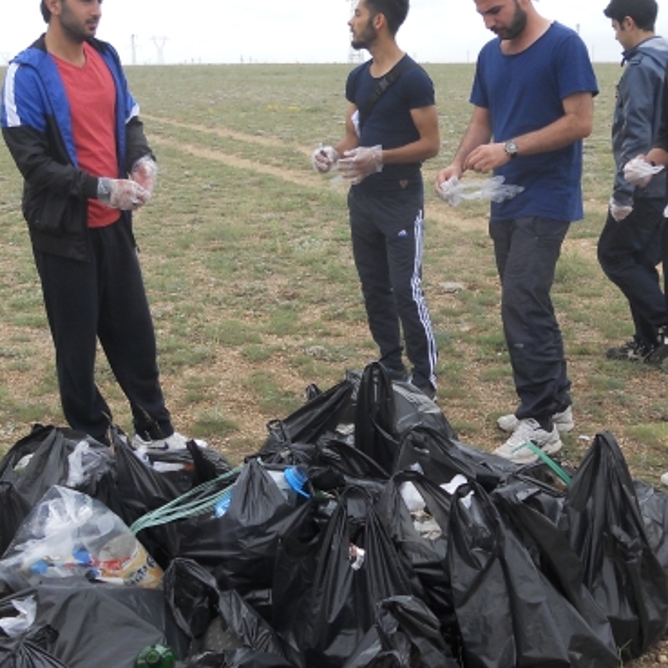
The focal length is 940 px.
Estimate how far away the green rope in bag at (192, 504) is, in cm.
324.6
